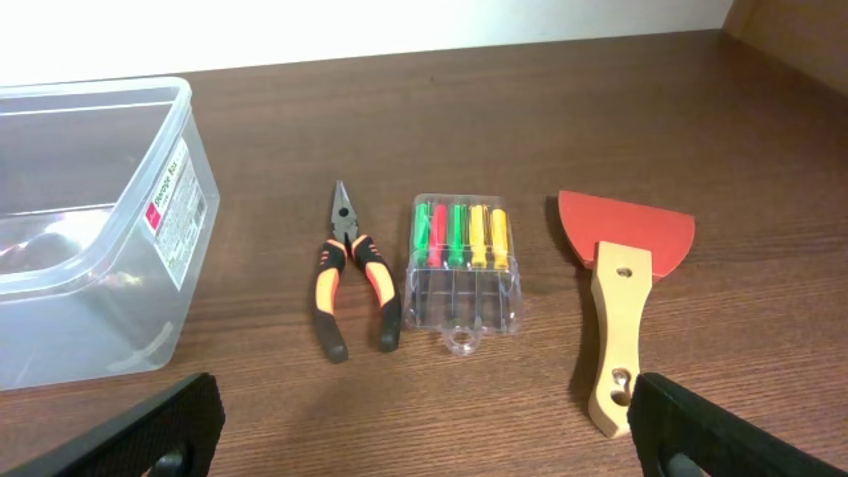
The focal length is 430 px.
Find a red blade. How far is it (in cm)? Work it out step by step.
Location: (599, 219)
Edges: (564, 226), (688, 250)
Apparent size = √((688 - 564)² + (250 - 226)²) = 126 px
True size ≈ 8.6 cm
Depth = focal length × true size / apparent size = 430 × 8.6 / 126 = 29.3 cm
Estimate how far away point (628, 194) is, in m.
0.360
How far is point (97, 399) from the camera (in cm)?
23.8
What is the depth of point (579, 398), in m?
0.236
